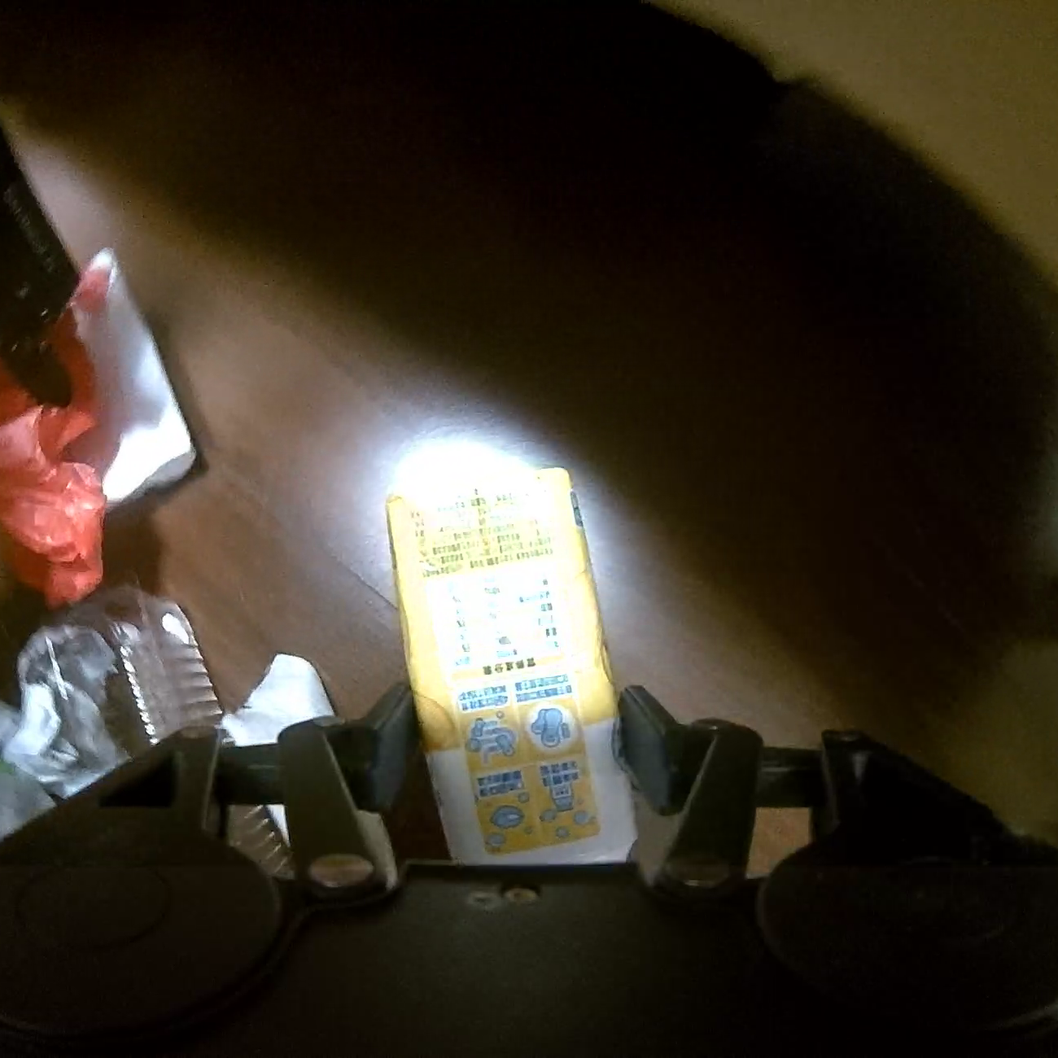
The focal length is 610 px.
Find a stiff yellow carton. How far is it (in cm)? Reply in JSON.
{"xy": [511, 652], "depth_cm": 12.2}
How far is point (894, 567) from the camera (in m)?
0.243
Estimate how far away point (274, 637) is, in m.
0.234
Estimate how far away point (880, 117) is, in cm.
28.0
